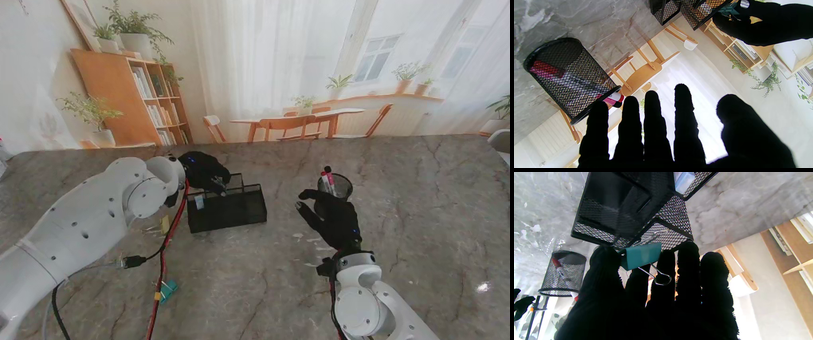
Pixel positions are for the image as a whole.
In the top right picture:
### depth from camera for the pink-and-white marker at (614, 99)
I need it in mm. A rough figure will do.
227 mm.

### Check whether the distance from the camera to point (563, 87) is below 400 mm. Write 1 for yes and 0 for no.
1

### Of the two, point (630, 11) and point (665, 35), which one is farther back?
Point (665, 35).

